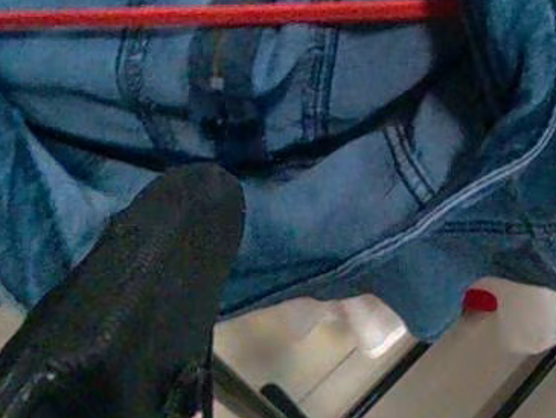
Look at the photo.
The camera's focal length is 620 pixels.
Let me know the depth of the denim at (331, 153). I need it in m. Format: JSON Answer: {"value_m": 0.263}
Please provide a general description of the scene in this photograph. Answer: A blue denim garment with visible stitched seams fills most of the view, with a red bar running across the top. A black gripper finger extends from the lower left in front of the fabric. Below the garment, dark rods and a pale surface are visible, along with a small red object at the right.
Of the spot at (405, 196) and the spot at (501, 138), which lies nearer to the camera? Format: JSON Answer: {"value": "spot at (501, 138)"}
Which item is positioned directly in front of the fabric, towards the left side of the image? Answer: The black gripper finger is in front of the fabric.
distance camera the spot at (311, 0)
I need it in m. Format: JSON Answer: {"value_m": 0.230}
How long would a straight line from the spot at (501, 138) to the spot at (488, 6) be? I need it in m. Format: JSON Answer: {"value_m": 0.043}
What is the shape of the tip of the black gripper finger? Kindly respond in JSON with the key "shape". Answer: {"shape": "rounded"}
